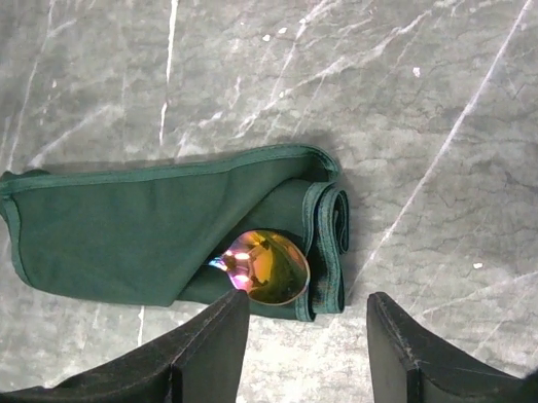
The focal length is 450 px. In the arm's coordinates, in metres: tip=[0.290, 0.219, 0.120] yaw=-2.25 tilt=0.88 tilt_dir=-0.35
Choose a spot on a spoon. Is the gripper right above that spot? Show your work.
Spoon: pixel (263, 262)
Where the gripper would land: (386, 269)
Gap right in the image ≈ -0.062 m
Gap up in the image ≈ 0.004 m
Image right, in the arm's axes = (cos(yaw), sin(yaw)) = (cos(-2.25), sin(-2.25)) = (-0.628, -0.778)
Image up, in the arm's axes = (-sin(yaw), cos(yaw)) = (0.778, -0.628)
Move = gap right × image right + gap up × image up = -0.062 × (-0.628, -0.778) + 0.004 × (0.778, -0.628) = (0.042, 0.046) m
Goal = tip + move = (0.290, 0.219) + (0.042, 0.046) = (0.332, 0.265) m
Length of the move = √(0.042² + 0.046²) = 0.062 m
Lined up (within 0.02 m)? 0.062 ≥ 0.02, so no
